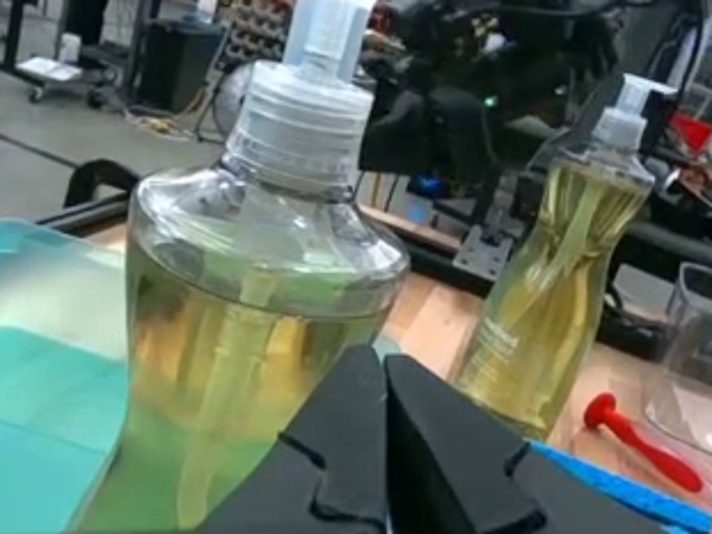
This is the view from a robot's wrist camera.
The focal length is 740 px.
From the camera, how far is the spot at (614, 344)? 0.740m, roughly.
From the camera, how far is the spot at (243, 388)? 0.155m, roughly.
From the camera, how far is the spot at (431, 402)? 0.088m, roughly.
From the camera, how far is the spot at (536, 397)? 0.479m, roughly.
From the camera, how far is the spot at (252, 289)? 0.145m, roughly.
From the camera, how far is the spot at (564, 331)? 0.464m, roughly.
